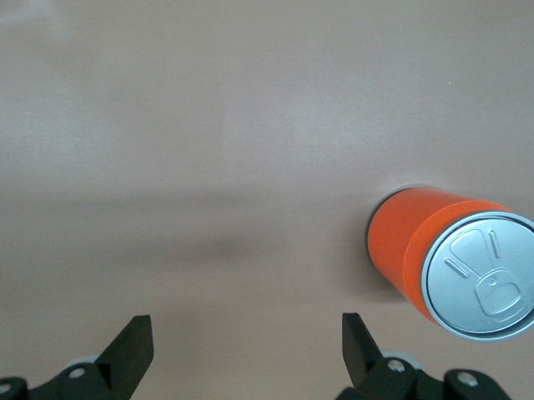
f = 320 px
Q1. Can you confirm the grey lid lies to the right of the end effector?
[A] No
[B] Yes
A1. B

Q2. Would a 10 inches advance of the TCP along its approach vector fall short of the grey lid?
[A] Yes
[B] No
A2. B

Q3. With 20 inches more along my pointing direction, would I still be short of the can?
[A] No
[B] Yes
A3. A

